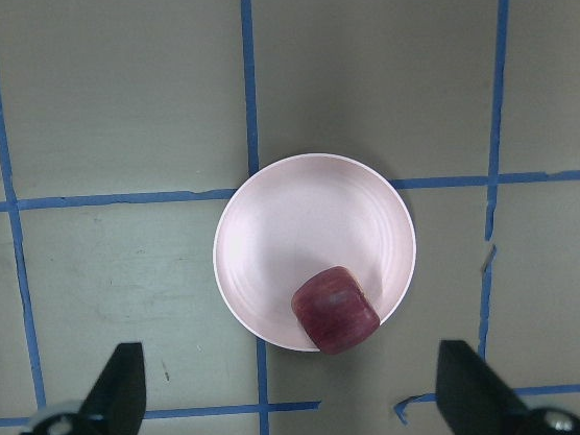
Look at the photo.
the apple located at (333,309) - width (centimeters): 6.2
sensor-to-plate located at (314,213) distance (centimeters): 48.4
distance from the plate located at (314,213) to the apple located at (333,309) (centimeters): 10.3
